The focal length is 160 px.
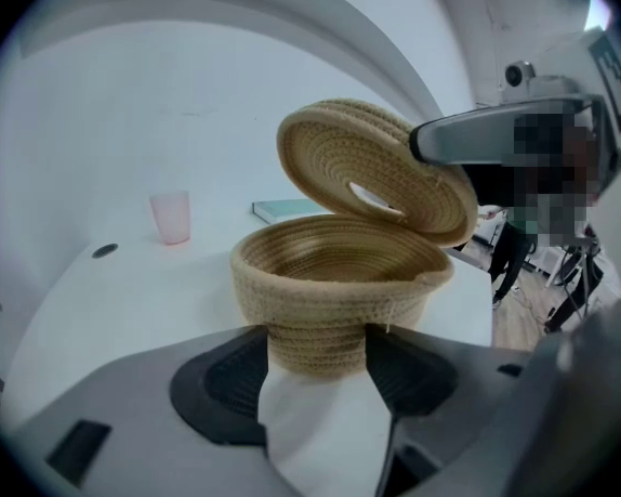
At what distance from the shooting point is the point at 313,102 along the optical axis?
44.4cm

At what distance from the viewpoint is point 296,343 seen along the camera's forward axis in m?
0.10

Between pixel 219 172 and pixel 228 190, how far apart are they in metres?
0.06

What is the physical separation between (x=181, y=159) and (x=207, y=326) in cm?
41.5

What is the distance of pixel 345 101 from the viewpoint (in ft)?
0.30

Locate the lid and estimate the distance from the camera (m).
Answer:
(375,170), 0.128 m

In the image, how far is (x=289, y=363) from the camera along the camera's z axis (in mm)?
110

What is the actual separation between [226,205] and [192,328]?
393mm

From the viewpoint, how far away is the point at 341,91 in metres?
0.47

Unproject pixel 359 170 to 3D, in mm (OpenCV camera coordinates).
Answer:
(46, -73, 140)

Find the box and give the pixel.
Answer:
(337, 279)

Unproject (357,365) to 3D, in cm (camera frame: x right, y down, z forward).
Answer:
(3.5, 9.0, 10.7)

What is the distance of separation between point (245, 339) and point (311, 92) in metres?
0.67

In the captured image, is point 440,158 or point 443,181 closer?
point 440,158

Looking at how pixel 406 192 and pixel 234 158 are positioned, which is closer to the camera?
pixel 406 192

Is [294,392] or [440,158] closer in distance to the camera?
[440,158]

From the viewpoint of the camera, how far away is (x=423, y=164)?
8.2cm

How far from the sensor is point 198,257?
0.818 ft

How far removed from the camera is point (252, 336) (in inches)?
2.77
